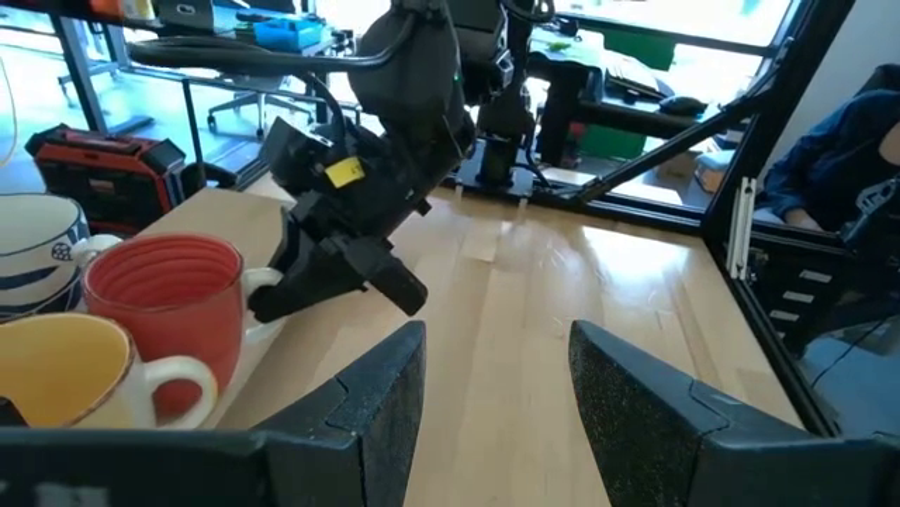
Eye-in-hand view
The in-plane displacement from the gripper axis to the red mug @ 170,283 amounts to 21 centimeters left and 7 centimeters down.
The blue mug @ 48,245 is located 32 centimeters from the end effector's fingertips.
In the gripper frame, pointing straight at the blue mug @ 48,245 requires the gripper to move down.
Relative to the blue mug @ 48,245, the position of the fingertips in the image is lower.
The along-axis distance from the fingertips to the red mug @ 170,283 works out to 19 centimeters.
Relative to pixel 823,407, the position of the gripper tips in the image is higher.
